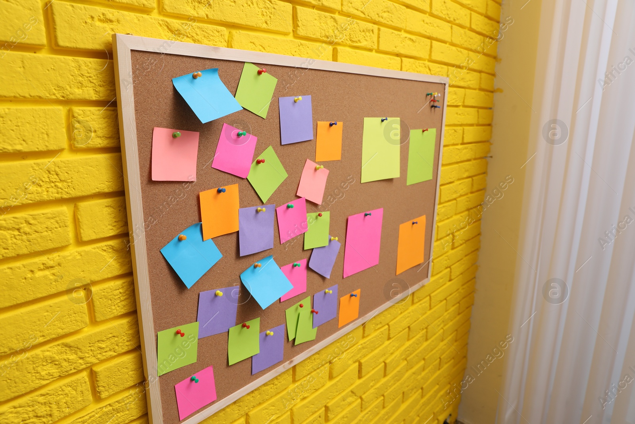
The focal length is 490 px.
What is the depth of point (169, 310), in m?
0.75
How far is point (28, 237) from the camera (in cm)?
62.2
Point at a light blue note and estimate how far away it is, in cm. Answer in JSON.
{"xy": [206, 95], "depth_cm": 72.5}
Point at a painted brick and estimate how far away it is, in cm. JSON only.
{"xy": [335, 28], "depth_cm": 92.1}
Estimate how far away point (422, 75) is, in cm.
114.9
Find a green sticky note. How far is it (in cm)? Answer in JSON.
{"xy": [380, 149], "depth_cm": 107.3}
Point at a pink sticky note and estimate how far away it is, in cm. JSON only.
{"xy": [362, 241], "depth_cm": 108.3}
